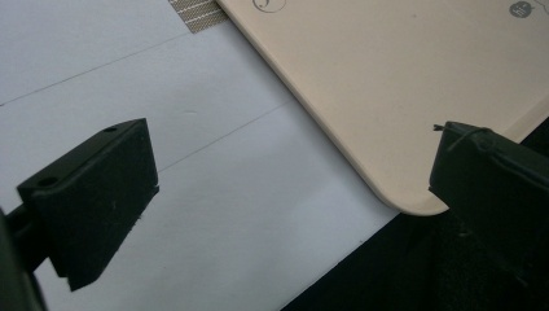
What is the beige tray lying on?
A white surface
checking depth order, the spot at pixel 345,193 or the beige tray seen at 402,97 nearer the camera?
the spot at pixel 345,193
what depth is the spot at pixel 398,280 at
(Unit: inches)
roughly 7 inches
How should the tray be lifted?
Grip it firmly by its edge and keep it level.
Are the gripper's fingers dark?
Yes, they are
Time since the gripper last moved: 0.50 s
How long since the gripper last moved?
0.50 s
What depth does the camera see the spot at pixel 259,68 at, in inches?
roughly 9 inches
